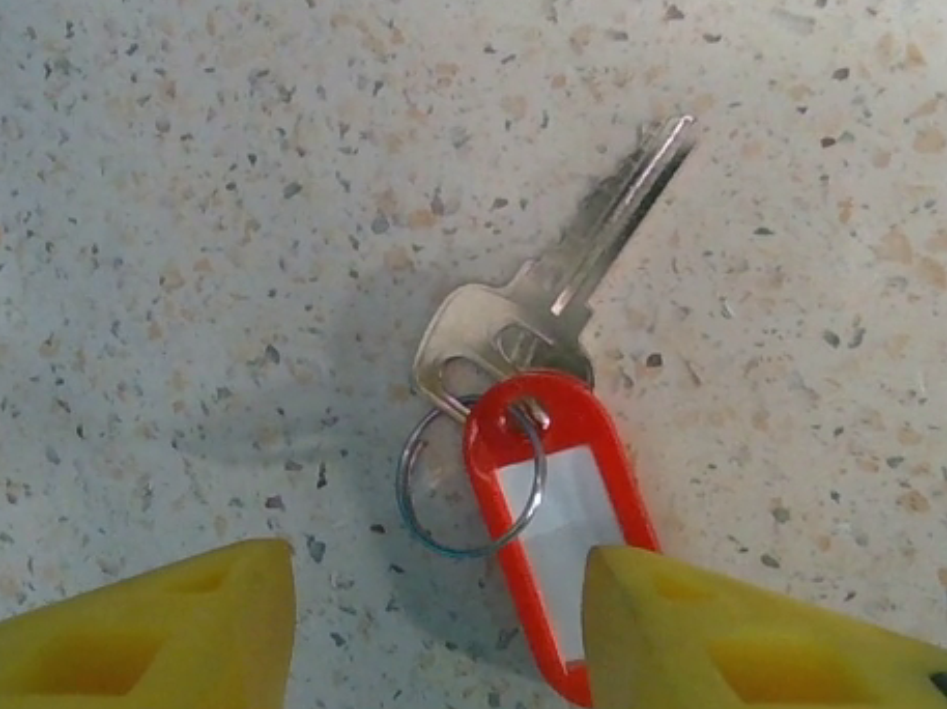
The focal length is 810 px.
The way the red tag must go, vertically in the frame, to land at the metal key is up.
The sideways direction that takes the gripper away from the red tag is left.
Looking at the metal key, you'd find the gripper off to the left in this shot.
